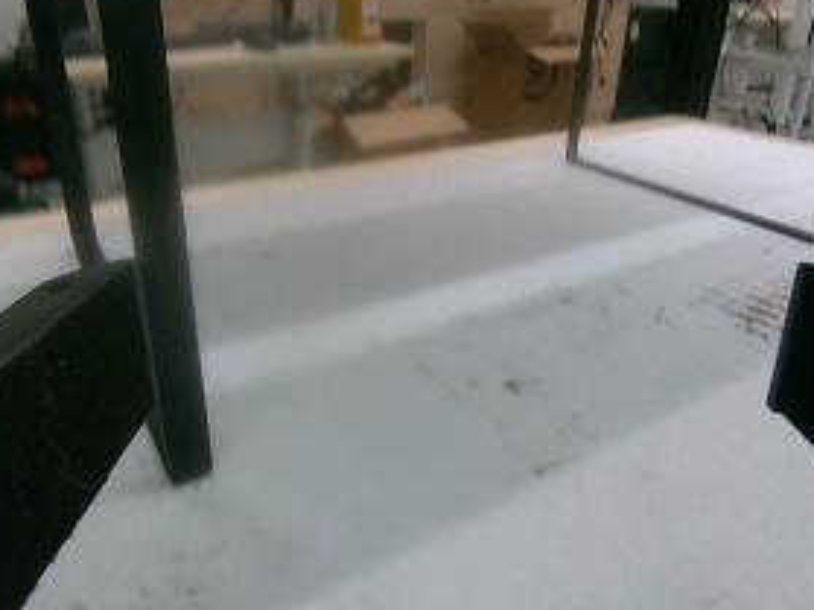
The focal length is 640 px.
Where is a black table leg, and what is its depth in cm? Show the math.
Pixel: (150, 202)
Edges: (127, 198), (179, 191)
Apparent span = √((179 − 127)² + (198 − 191)²) = 52 px
Real span ≈ 1.1 cm
Distance = focal length × real span ÷ apparent span = 640 × 1.1 ÷ 52 = 13.5 cm
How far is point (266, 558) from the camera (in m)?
0.159
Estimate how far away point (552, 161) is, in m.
0.505
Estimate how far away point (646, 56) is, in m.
3.185
